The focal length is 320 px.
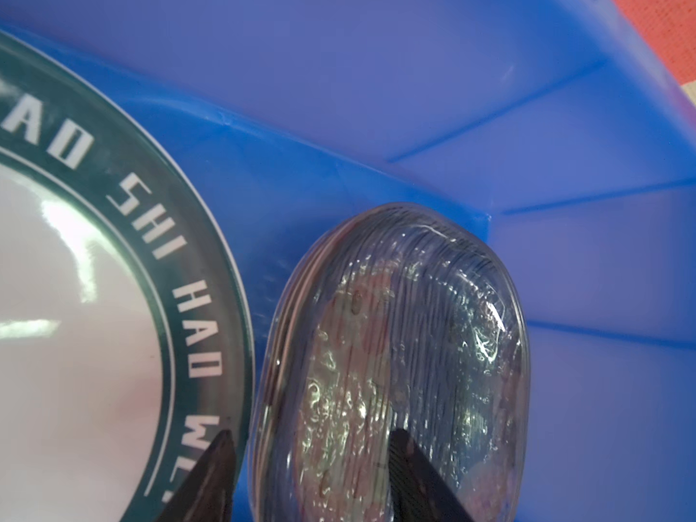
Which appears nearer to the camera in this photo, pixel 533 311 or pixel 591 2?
pixel 591 2

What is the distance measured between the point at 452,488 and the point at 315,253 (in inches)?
4.48

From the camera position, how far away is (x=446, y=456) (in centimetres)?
14.4

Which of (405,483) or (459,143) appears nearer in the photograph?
(405,483)

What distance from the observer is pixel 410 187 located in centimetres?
17.2

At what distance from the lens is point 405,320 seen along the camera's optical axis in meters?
0.135

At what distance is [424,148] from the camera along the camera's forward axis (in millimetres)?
135

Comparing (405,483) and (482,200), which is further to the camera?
(482,200)

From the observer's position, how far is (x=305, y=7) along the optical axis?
0.242ft

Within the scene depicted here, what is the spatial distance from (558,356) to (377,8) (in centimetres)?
16.3

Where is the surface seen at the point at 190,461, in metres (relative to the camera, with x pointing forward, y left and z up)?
(0.098, 0.050, -0.059)

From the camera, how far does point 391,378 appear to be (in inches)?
5.16

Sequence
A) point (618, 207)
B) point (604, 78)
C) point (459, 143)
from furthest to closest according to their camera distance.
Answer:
point (618, 207) → point (459, 143) → point (604, 78)

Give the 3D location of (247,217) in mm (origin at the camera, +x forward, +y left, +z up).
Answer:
(123, 40, 16)

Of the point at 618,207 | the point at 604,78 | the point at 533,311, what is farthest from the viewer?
the point at 533,311

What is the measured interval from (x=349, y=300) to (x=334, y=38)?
7.7 centimetres

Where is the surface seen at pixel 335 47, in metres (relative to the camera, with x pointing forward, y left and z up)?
(0.086, 0.004, 0.053)

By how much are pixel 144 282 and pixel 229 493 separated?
2.37 inches

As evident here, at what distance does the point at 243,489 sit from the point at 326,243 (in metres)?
0.091

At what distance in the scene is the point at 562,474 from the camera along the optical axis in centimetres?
16.1

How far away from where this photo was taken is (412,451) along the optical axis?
8.4 cm

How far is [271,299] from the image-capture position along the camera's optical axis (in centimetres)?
12.8

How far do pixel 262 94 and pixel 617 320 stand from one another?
0.550ft
